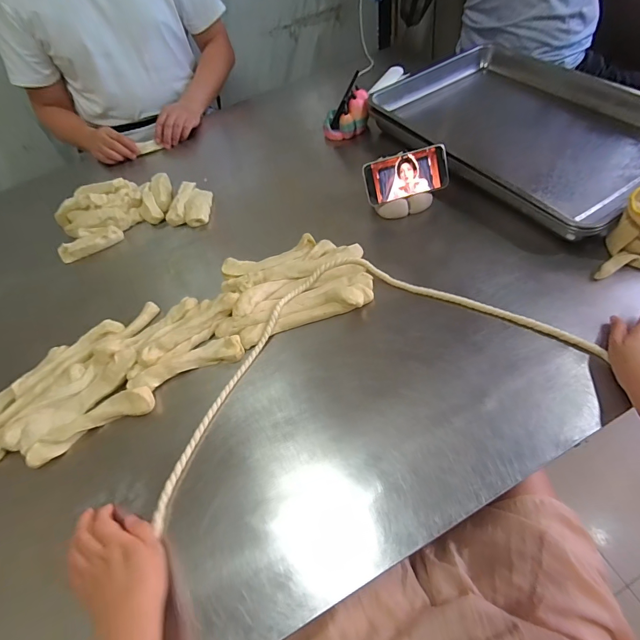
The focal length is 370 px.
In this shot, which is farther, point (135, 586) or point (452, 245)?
point (452, 245)

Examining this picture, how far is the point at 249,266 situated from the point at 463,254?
0.37 meters

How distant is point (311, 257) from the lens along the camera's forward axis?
25.64 inches

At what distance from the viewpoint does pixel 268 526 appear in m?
0.41

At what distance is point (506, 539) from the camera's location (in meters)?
0.50

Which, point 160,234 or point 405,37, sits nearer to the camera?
point 160,234

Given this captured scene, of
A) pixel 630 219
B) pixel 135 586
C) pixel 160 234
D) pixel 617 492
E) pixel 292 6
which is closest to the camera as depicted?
pixel 135 586

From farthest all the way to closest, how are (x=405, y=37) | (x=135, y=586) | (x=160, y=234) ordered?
1. (x=405, y=37)
2. (x=160, y=234)
3. (x=135, y=586)

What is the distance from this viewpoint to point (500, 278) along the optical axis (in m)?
0.57

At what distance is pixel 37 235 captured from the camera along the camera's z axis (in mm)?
1191

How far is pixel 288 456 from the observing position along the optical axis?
452 mm

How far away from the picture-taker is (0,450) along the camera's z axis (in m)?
0.52

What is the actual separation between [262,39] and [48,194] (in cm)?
93.9

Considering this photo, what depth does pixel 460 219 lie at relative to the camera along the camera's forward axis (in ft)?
2.27

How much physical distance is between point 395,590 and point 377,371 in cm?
30.8

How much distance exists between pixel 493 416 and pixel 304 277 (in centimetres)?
35.6

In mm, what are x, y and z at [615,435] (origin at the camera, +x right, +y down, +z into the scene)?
(784, 307, 899)

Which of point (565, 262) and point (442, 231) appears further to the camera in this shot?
point (442, 231)

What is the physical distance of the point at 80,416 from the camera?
0.54m

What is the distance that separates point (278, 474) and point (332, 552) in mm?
108

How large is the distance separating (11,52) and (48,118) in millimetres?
150

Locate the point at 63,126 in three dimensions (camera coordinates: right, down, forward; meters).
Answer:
(-0.716, -0.538, 1.133)

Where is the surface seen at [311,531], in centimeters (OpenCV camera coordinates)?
(-0.9, 24.6, 41.0)
